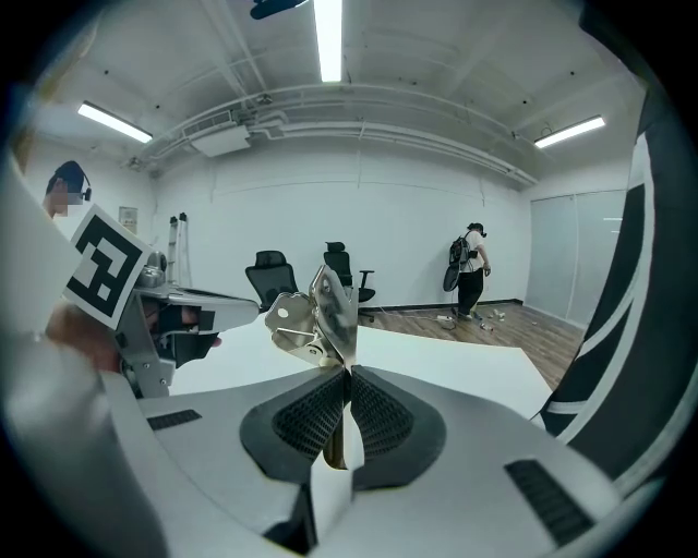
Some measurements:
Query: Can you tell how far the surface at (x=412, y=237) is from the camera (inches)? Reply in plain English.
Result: The camera is separated from the surface at (x=412, y=237) by 98.7 inches.
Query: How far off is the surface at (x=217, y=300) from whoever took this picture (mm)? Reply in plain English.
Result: From the viewpoint of this photo, the surface at (x=217, y=300) is 145 millimetres away.
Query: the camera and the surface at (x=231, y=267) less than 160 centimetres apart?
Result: No.
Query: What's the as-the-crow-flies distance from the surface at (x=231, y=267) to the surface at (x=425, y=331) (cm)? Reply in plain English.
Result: The surface at (x=231, y=267) and the surface at (x=425, y=331) sit about 315.3 centimetres from each other.
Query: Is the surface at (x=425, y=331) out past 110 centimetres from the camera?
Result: Yes.
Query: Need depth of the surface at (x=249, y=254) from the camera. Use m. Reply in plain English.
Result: The distance between the lens and the surface at (x=249, y=254) is 2.379 metres.
